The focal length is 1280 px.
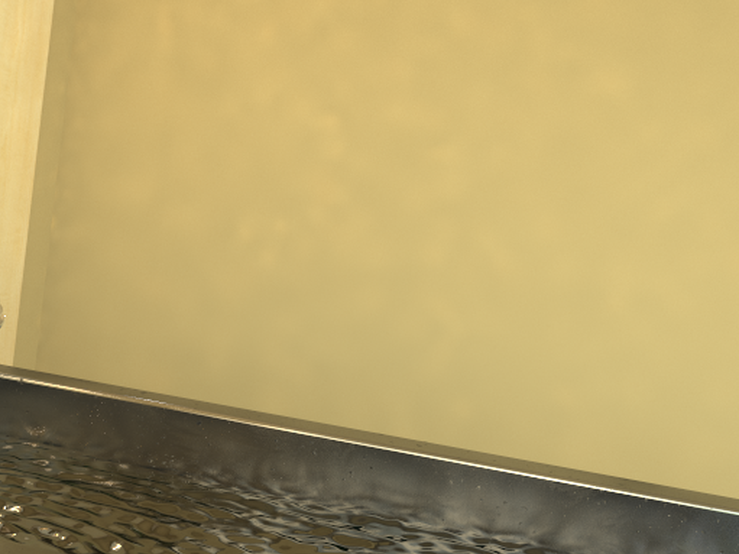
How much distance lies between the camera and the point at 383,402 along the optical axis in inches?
177

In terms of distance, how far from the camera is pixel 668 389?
422cm

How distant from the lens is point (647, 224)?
4.24 metres

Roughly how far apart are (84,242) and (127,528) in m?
3.22

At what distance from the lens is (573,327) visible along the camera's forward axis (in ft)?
14.1

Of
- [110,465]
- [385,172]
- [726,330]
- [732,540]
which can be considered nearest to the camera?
[732,540]

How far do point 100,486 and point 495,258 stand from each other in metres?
2.59

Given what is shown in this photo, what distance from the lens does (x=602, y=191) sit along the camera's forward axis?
428 cm

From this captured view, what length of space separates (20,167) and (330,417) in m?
1.43

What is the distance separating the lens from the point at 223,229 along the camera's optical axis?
4661 millimetres

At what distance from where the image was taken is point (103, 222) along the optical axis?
4802 mm

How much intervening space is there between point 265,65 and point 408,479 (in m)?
2.86

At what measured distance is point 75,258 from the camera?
4834 millimetres

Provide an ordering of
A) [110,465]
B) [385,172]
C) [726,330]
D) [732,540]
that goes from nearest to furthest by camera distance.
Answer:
1. [732,540]
2. [110,465]
3. [726,330]
4. [385,172]

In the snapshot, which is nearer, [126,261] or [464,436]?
[464,436]

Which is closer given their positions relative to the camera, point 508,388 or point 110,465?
point 110,465

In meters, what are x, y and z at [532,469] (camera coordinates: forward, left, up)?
(1.96, -0.25, -0.29)

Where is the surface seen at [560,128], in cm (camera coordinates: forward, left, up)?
(432, -64, 50)

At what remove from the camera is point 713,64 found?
418cm

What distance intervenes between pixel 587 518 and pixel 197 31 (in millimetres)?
3190

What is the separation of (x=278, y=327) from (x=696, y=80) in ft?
5.44

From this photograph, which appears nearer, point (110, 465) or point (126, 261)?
point (110, 465)

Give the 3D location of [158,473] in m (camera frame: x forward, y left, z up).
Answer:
(2.10, 0.35, -0.33)
